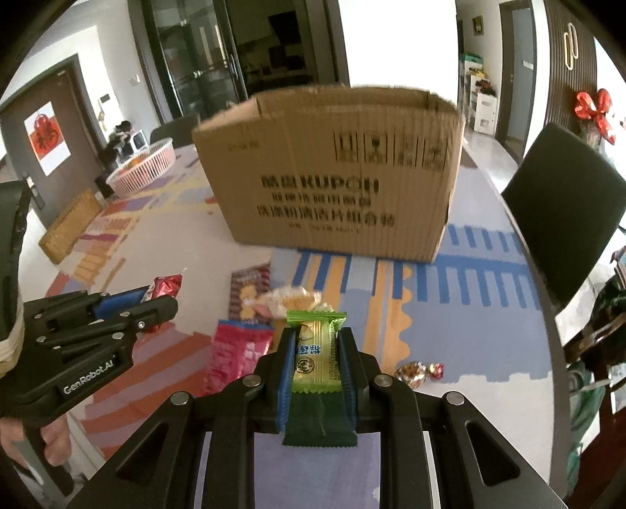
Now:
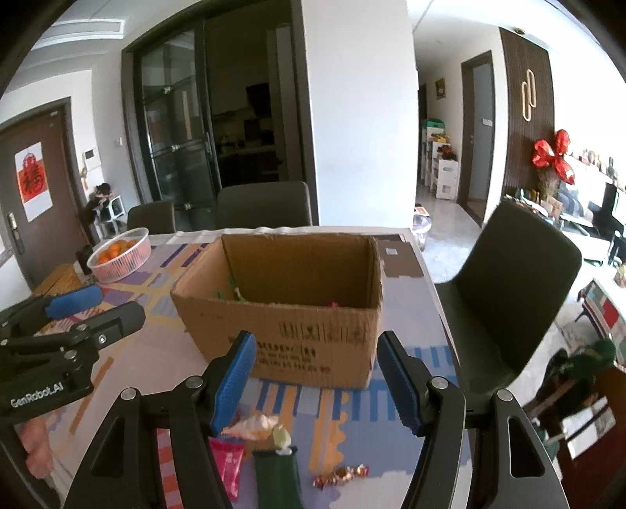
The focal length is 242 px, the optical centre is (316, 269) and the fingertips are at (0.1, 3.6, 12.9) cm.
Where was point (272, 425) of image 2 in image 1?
[313, 297]
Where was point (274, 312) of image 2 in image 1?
[328, 117]
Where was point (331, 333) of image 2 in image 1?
[403, 149]
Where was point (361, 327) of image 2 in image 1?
[442, 140]
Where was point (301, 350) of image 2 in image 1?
[360, 184]
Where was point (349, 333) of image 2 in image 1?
[427, 149]
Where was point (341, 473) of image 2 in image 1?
[411, 372]
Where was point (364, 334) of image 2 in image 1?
[446, 155]
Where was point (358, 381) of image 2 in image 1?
[426, 247]
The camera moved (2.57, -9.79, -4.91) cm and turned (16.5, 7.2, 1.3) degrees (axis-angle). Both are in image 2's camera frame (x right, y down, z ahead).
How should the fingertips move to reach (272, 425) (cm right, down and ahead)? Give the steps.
Match in image 1: (313, 297)
Lens distortion: too large to triangulate
Depth by eye ≈ 24.2 cm
Right of the camera ≈ -5.3 cm
Down from the camera ≈ 18.6 cm
Offset = (right, down, depth) − fingertips = (-5.3, 18.6, 24.2) − (0.1, 3.6, 12.9) = (-5.4, 15.0, 11.3) cm
Between the fingers? no
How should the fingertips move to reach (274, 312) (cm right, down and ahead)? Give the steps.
Match in image 1: (328, 117)
Lens distortion: too large to triangulate
Depth by eye ≈ 21.6 cm
Right of the camera ≈ -3.9 cm
Down from the camera ≈ 3.9 cm
Offset = (right, down, depth) − fingertips = (-3.9, 3.9, 21.6) − (0.1, 3.6, 12.9) = (-4.0, 0.3, 8.7) cm
Between the fingers? no
